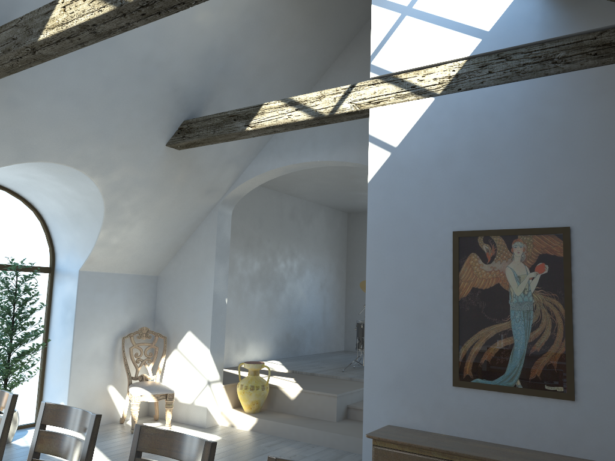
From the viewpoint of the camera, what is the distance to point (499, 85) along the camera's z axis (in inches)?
144

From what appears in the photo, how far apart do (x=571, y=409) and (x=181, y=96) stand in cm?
416

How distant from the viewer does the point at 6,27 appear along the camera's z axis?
352 cm

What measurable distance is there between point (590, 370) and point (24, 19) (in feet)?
13.5

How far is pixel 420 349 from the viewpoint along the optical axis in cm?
373

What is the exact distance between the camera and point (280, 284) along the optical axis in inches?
373

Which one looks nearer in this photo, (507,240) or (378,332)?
(507,240)

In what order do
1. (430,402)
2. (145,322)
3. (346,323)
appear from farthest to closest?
(346,323) > (145,322) > (430,402)

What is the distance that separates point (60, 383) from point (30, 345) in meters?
0.59

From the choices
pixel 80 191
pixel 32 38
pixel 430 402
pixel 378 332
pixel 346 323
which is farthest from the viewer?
pixel 346 323

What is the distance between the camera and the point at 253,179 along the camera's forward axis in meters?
6.50

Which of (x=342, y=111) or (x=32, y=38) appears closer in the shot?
(x=32, y=38)

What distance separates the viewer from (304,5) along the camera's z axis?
516cm

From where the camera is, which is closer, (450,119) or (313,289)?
(450,119)

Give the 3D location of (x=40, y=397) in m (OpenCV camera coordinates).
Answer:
(-3.13, 1.95, 6.24)

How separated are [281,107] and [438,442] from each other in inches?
117

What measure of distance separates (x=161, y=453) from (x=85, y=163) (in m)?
3.55

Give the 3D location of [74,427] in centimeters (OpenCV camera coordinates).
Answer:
(-116, 98, 265)

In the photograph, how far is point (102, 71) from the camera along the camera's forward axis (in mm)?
4484

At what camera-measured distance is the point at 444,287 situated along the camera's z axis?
3.69 metres

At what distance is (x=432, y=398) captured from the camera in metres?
3.64

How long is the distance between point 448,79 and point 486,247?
126cm

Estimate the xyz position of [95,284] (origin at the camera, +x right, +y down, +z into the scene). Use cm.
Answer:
(-252, 65, 635)
